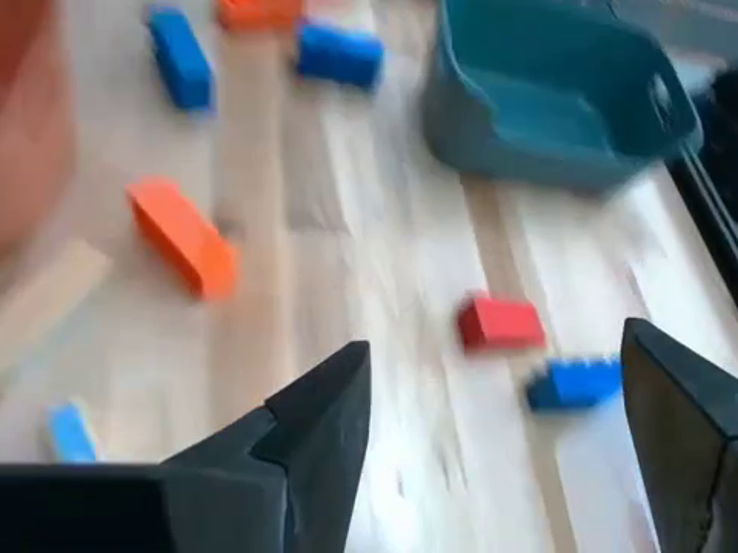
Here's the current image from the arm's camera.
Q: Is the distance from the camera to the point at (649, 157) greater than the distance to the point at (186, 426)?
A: Yes.
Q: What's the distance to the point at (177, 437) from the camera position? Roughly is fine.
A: 0.25 m.
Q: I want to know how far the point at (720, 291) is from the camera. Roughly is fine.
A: 0.38 m.
